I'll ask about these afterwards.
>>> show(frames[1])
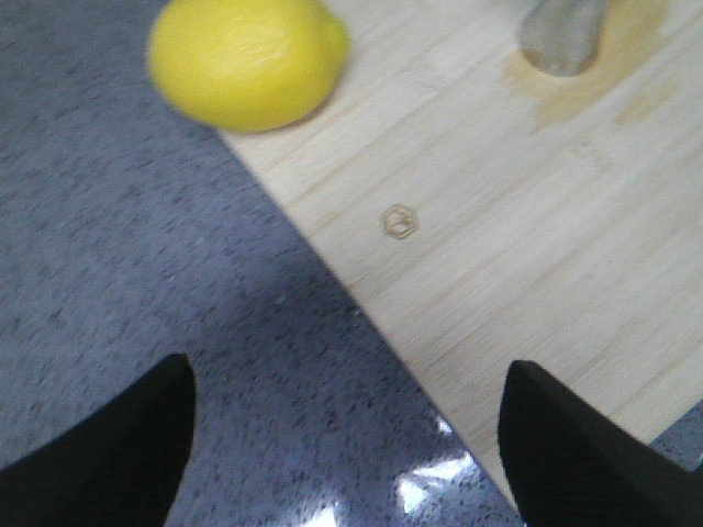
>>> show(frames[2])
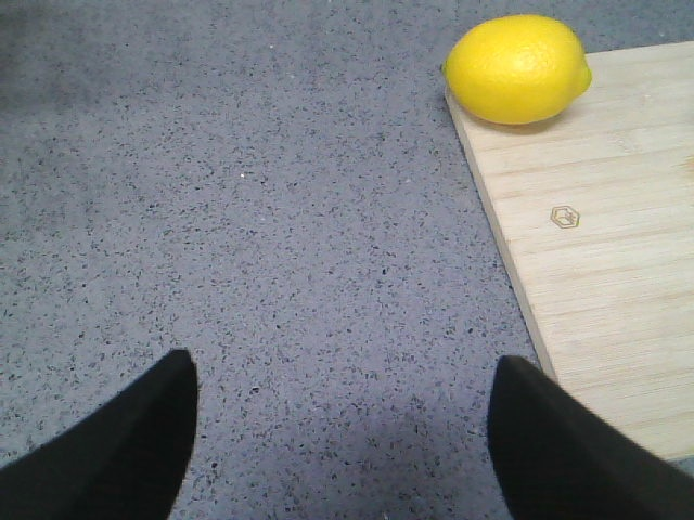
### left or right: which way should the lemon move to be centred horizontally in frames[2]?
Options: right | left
left

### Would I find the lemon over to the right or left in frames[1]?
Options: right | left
left

